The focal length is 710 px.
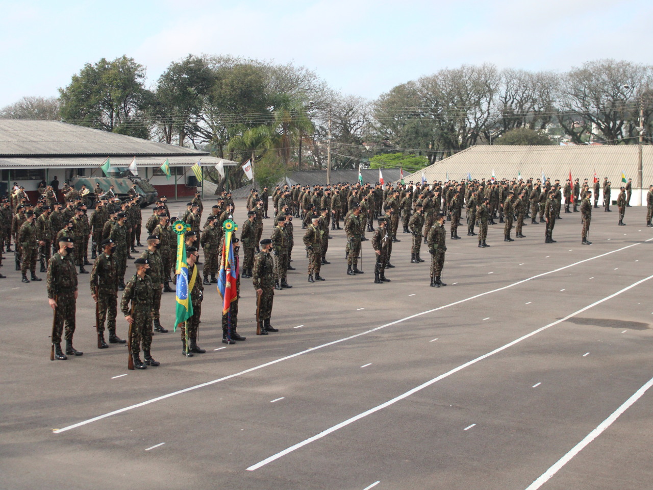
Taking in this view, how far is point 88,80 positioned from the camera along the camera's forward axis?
2251 inches

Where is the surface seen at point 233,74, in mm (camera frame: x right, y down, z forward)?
(-7686, -14045, 58562)

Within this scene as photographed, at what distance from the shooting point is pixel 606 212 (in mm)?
38062

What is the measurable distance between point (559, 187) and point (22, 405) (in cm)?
2660

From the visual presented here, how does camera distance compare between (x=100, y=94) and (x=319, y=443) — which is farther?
(x=100, y=94)

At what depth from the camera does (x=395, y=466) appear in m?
6.98

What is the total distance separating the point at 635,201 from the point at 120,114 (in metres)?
40.1

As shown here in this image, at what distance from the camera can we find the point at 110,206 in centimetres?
2217

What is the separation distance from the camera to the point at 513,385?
9594 mm

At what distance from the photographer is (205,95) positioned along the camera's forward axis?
59938 mm

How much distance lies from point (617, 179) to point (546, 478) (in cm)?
4326

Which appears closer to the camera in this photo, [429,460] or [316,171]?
[429,460]

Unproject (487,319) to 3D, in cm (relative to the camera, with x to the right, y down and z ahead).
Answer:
(312, 143, 1370)

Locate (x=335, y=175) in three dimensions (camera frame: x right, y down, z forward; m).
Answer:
(0.79, -6.12, 62.81)

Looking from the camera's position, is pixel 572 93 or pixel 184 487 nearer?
pixel 184 487

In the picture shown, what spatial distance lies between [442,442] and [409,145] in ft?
228

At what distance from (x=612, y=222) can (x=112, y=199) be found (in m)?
22.1

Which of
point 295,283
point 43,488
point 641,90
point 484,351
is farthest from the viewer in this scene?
point 641,90

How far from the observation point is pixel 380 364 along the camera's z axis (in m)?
10.5

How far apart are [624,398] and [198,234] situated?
1325cm

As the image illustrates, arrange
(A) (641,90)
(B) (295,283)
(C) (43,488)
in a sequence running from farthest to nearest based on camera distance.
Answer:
(A) (641,90)
(B) (295,283)
(C) (43,488)

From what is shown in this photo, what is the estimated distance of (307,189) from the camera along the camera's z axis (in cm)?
3216

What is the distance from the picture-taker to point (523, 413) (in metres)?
8.52
